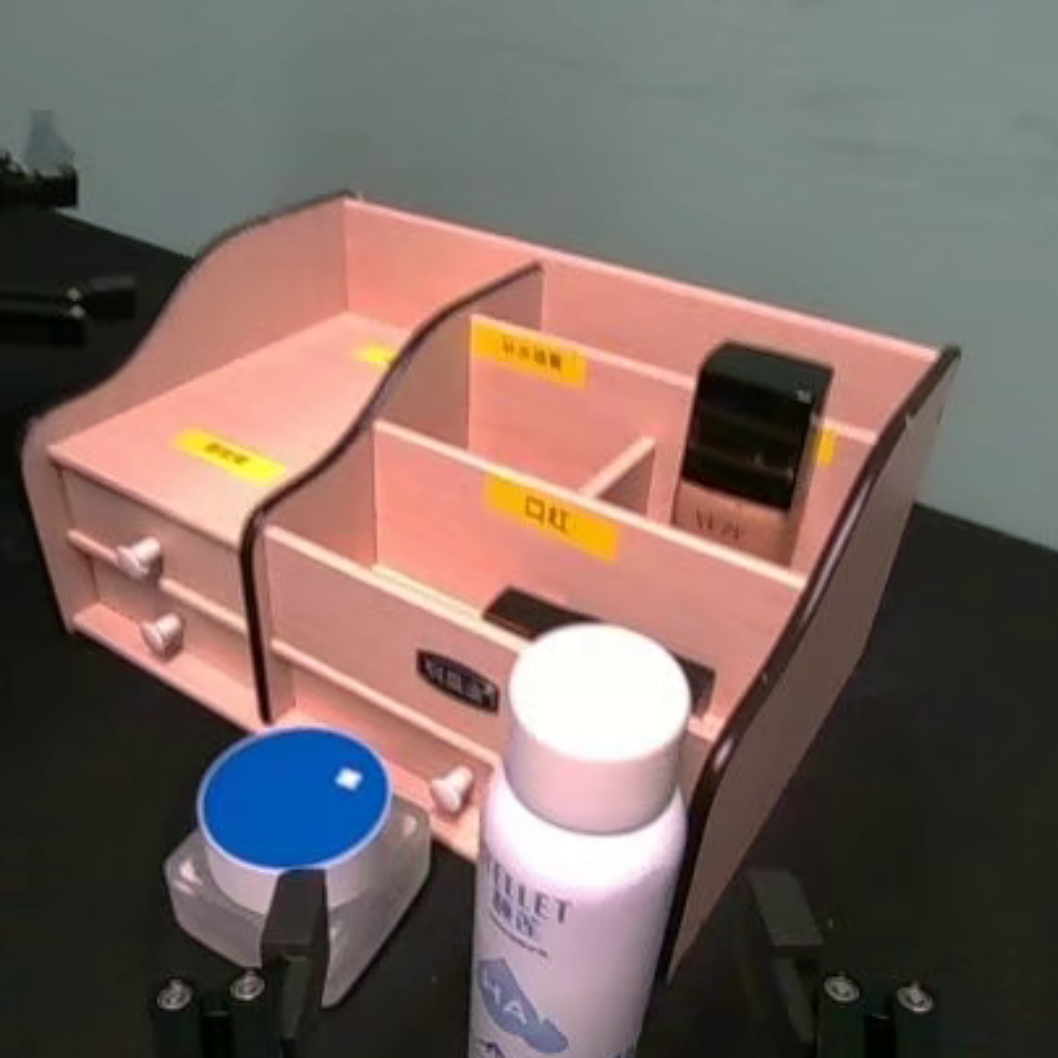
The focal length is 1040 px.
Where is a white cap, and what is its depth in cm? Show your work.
Position in the image: (595, 695)
Endpoints: (594, 831), (602, 627)
Size in pixels = sqrt((602 - 594)**2 + (831 - 627)**2) = 204 px
Real size ~ 4.0 cm
Distance = focal length * real size / size in pixels = 1040 * 4.0 / 204 = 20.4 cm
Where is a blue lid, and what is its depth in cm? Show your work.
Position in the image: (294, 794)
Endpoints: (197, 800), (388, 800)
Size in pixels = 388 - 197 = 191 px
Real size ~ 5.3 cm
Distance = focal length * real size / size in pixels = 1040 * 5.3 / 191 = 28.9 cm
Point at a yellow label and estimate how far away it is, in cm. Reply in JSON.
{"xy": [532, 506], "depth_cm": 33.6}
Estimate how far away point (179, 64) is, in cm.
70.9
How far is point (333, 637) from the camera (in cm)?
33.7
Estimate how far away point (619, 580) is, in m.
0.329
